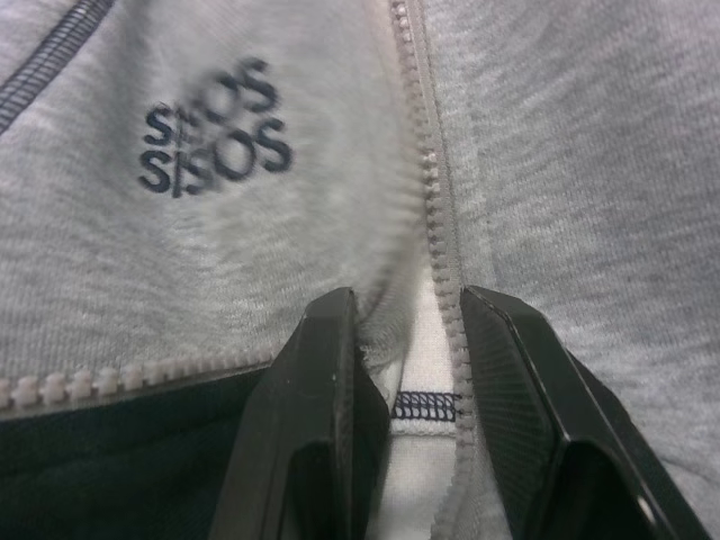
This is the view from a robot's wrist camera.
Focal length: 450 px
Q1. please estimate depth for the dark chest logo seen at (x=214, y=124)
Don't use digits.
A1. Ten centimetres.

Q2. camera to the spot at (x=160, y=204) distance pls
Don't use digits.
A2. Ten centimetres.

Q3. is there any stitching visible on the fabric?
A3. yes, there's dark stitching on the fabric.

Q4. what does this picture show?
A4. it's a close-up of a black two-fingered gripper over a grey zip-up garment.

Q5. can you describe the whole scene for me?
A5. a light grey garment with an open front fills most of the view, with chunky pale zipper teeth along its edges and dark lettering on the left side. two black gripper fingers reach in from the bottom, one on each side of the opening. there's also some very dark fabric in the lower left.

